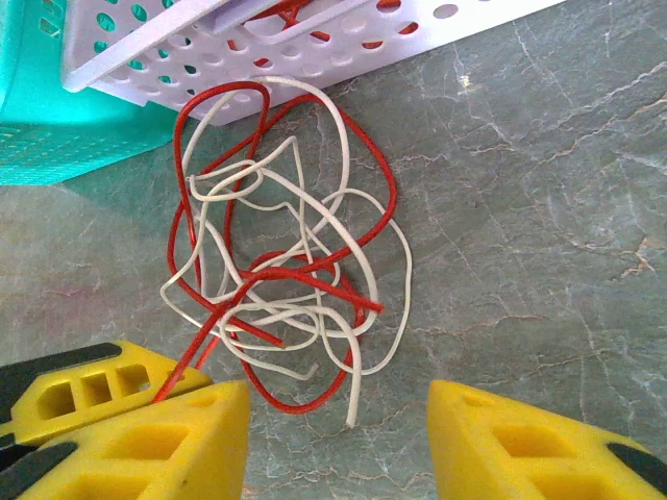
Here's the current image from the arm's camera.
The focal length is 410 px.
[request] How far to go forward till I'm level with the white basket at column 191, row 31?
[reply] about 9.4 centimeters
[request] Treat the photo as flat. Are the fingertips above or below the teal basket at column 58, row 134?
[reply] below
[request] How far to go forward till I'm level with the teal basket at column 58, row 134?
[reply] about 14.4 centimeters
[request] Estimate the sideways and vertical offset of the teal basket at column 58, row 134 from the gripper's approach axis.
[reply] left by 14.4 centimeters and up by 3.3 centimeters
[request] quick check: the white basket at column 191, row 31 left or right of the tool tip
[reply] left
